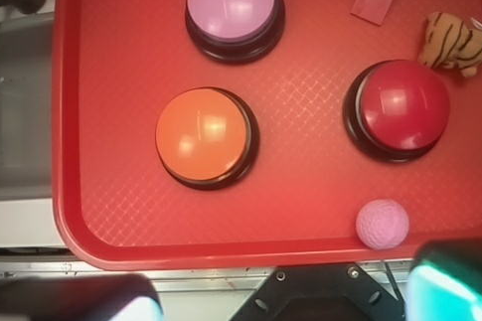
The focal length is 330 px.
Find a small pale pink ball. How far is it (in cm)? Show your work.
Pixel: (383, 224)
Opposite edges: (355, 225), (408, 225)
Size in the image = 408 - 355 = 53 px
Real size ≈ 4.2 cm
Distance = focal length * real size / size in the image = 330 * 4.2 / 53 = 26.2 cm
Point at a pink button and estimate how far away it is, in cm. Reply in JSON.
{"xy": [234, 3], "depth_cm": 25.9}
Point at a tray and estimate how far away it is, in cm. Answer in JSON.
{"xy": [287, 233], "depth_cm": 28.6}
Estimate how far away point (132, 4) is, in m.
0.291
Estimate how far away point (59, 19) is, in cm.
27.4
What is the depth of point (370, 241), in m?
0.257
